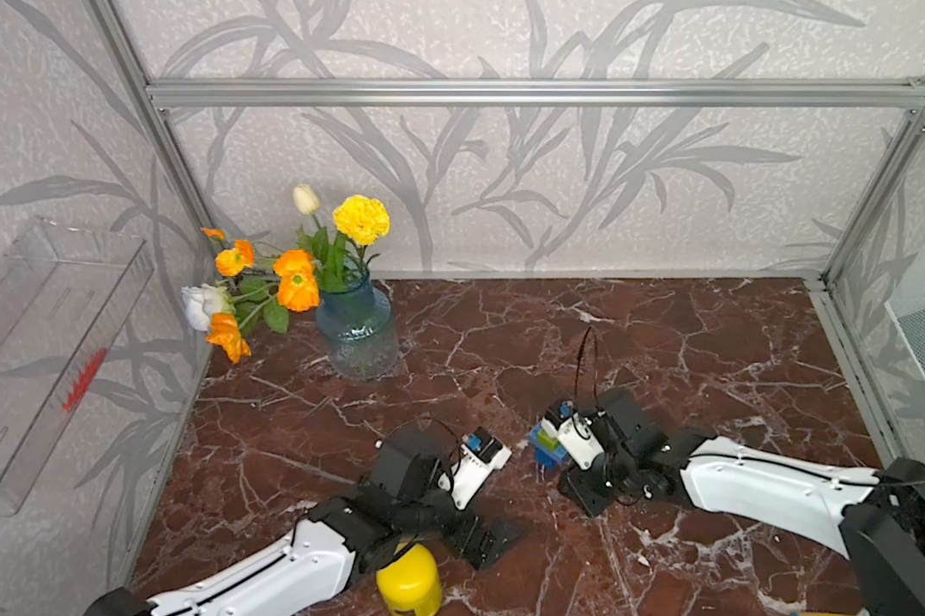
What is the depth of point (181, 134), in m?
1.024
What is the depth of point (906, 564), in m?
0.458
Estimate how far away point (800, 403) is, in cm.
105.1
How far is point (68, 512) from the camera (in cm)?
82.8
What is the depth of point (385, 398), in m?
1.064
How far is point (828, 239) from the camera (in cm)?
121.5
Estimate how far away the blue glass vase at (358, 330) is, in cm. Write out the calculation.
Edge pixels: (323, 340), (392, 321)
Real size ≈ 11.1 cm
Size in pixels = √((392 − 323)² + (340 − 321)²) = 72 px
Focal length ≈ 630 px
Depth = focal length × real size / size in pixels = 630 × 11.1 / 72 = 97.1 cm
